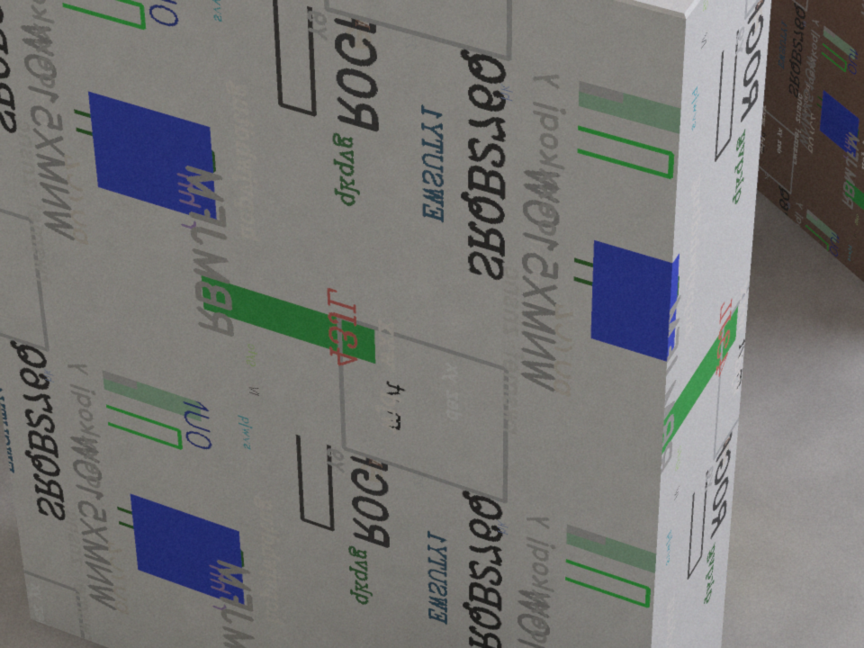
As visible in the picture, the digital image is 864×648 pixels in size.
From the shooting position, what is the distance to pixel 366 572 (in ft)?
2.648

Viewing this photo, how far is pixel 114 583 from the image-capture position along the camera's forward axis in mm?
863

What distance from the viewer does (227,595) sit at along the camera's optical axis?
0.841 meters

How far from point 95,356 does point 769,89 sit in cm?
31.6

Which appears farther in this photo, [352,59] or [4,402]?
[4,402]

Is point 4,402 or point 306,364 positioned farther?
point 4,402

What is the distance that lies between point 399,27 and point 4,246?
0.162 meters

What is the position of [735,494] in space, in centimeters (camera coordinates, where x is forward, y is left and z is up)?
(93.3, -9.7, -5.4)

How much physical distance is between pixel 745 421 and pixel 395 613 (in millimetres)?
192

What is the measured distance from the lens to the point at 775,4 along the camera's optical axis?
39.37 inches

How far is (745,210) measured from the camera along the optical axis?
0.734m

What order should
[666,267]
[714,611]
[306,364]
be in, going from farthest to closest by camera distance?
[714,611] → [306,364] → [666,267]

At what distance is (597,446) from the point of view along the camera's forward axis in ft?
2.416

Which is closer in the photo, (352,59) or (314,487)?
(352,59)

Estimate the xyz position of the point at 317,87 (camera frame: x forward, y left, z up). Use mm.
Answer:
(707, 28, 57)

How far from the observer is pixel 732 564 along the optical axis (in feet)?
2.982

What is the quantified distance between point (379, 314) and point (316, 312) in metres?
0.019

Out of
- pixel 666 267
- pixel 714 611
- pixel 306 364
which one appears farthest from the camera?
pixel 714 611

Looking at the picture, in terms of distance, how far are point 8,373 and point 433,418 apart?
5.45 inches

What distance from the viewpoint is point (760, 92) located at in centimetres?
71.6

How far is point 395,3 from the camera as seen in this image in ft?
2.229

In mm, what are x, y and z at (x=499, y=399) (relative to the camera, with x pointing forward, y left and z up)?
(742, -17, -19)

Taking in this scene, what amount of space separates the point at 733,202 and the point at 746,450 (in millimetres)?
239
